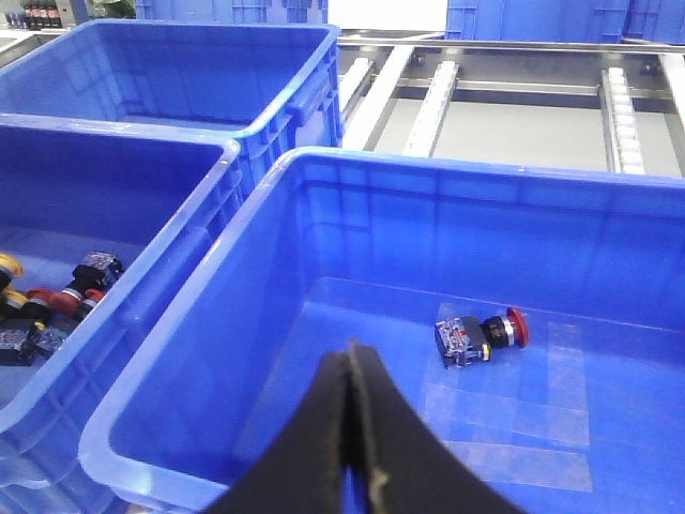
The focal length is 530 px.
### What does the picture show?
A dark gripper, out of focus, points into a blue plastic bin holding one small black part with a red end, with more blue bins around it and metal rails behind.

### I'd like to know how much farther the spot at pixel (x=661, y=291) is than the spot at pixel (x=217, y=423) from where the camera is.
6.1 cm

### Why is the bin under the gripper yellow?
It isn't yellow; that bin is blue.

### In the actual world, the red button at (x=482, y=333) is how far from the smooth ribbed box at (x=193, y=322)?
26.0 cm

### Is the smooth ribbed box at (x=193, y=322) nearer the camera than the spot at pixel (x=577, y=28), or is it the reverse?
the smooth ribbed box at (x=193, y=322)

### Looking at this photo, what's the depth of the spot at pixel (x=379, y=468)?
7.1 cm

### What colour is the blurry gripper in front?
The gripper is black.

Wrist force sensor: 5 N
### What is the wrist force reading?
5 N

